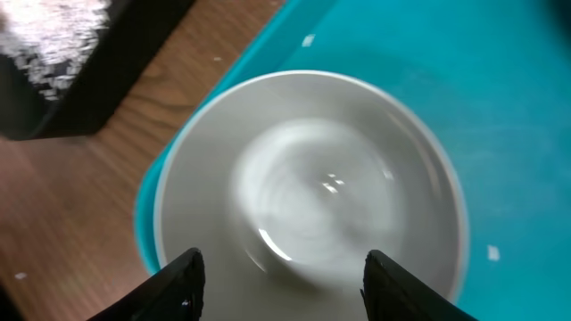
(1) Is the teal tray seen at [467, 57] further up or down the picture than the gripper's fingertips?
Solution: up
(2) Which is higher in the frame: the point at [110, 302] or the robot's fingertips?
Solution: the robot's fingertips
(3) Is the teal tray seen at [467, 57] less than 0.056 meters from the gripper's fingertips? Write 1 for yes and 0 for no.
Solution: 0
